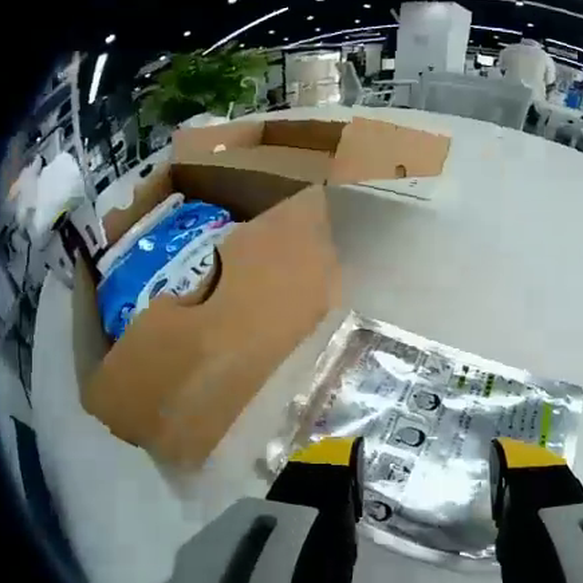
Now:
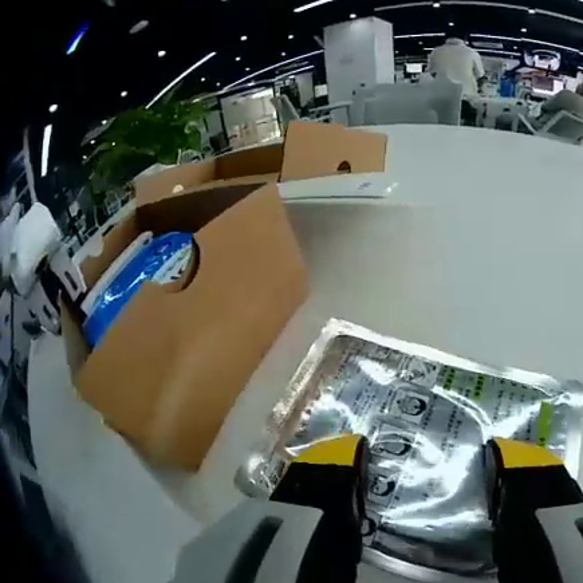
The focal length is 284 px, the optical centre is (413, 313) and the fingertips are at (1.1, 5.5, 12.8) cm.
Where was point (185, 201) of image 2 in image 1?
[222, 173]
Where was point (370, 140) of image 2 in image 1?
[432, 142]
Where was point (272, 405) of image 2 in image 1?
[293, 395]
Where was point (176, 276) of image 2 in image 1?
[197, 270]
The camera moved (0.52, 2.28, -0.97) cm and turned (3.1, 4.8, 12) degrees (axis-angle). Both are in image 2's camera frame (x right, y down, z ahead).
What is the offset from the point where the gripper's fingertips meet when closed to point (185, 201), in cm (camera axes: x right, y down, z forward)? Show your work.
In image 1: (222, 173)
Lens distortion: too large to triangulate
Depth by eye ≈ 17.0 cm
Right of the camera ≈ -19.6 cm
Down from the camera ≈ -9.7 cm
From the fingertips = (right, down, depth) - fingertips = (-19.6, -9.7, 17.0) - (1.1, 5.5, 12.8) = (-20.7, -15.2, 4.2) cm
Between the fingers? no
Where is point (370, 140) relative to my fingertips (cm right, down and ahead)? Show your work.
In image 1: (432, 142)
Lens distortion: too large to triangulate
Depth by eye ≈ 22.0 cm
Right of the camera ≈ -3.9 cm
Down from the camera ≈ -15.8 cm
From the fingertips = (right, down, depth) - fingertips = (-3.9, -15.8, 22.0) - (1.1, 5.5, 12.8) = (-5.0, -21.3, 9.2) cm
Between the fingers? no
